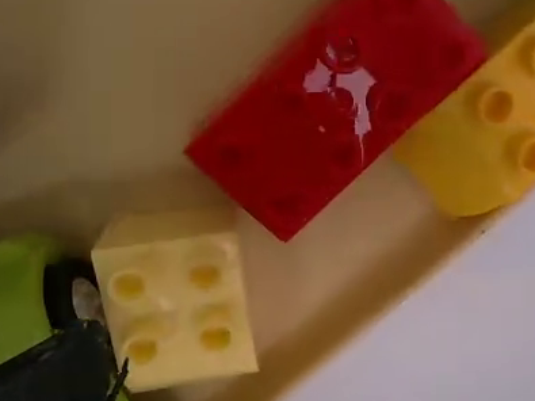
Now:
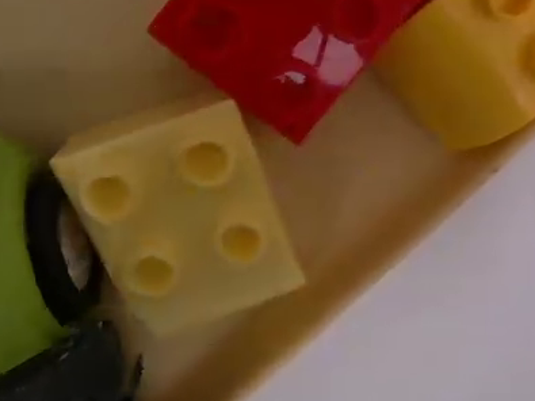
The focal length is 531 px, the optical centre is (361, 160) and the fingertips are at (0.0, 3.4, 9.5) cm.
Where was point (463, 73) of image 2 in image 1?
[459, 162]
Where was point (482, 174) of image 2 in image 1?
[472, 235]
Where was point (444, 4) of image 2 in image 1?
[444, 111]
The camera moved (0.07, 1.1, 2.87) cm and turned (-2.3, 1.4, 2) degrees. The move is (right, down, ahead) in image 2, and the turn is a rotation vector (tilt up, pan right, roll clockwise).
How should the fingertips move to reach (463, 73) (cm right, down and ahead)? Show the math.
Same point in image 1: (459, 162)
Lens distortion: small
Without the rotation = (459, 162) rotated by (2.3, -1.4, -2) degrees = (445, 138)
Shift in y = 138 - 73 = 65 px
Pixels from centre = 138 - 160 = -22 px
Depth = (focal length * move down - pixels from centre * move ahead) / shift = (531 * 1.1 - (-22) * 2.87) / 65 = (584.1 - (-63.14)) / 65 = 647.24 / 65 = 10.0 cm
Right of the camera = (x - centre x) * depth / focal length = (463 - 361) * 10.0 / 531 = 1.9 cm
Down from the camera = (y - centre y) * depth / focal length = (73 - 160) * 10.0 / 531 = -1.6 cm
From the fingertips = (right, down, depth) - fingertips = (1.9, -1.6, 10.0) - (0.0, 3.4, 9.5) = (1.9, -5.0, 0.5) cm
Would closing now pinch that exact spot? no
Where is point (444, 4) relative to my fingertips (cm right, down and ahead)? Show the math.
Same point in image 1: (444, 111)
Lens distortion: small
Without the rotation = (444, 111) rotated by (2.3, -1.4, -2) degrees = (429, 87)
Shift in y = 87 - 4 = 83 px
Pixels from centre = 87 - 160 = -73 px
Depth = (focal length * move down - pixels from centre * move ahead) / shift = (531 * 1.1 - (-73) * 2.87) / 83 = (584.1 - (-209.51)) / 83 = 793.61 / 83 = 9.6 cm
Right of the camera = (x - centre x) * depth / focal length = (444 - 361) * 9.6 / 531 = 1.5 cm
Down from the camera = (y - centre y) * depth / focal length = (4 - 160) * 9.6 / 531 = -2.8 cm
From the fingertips = (right, down, depth) - fingertips = (1.5, -2.8, 9.6) - (0.0, 3.4, 9.5) = (1.5, -6.2, 0.1) cm
Would closing now pinch that exact spot? no
